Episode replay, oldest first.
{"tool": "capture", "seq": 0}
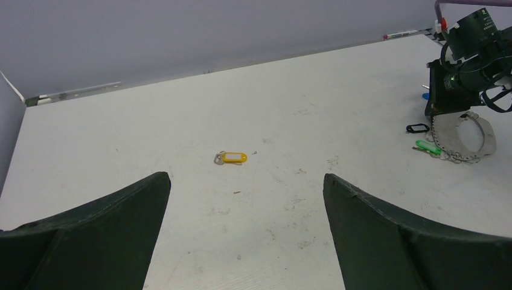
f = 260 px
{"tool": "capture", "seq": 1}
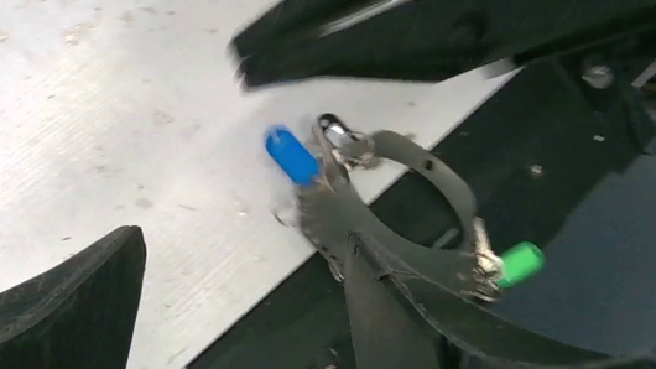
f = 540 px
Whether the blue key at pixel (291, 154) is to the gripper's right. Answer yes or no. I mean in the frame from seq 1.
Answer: yes
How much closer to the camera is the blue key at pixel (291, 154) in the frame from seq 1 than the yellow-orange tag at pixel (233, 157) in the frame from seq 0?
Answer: 0.119 m
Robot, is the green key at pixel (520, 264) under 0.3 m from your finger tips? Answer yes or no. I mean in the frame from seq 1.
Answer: no
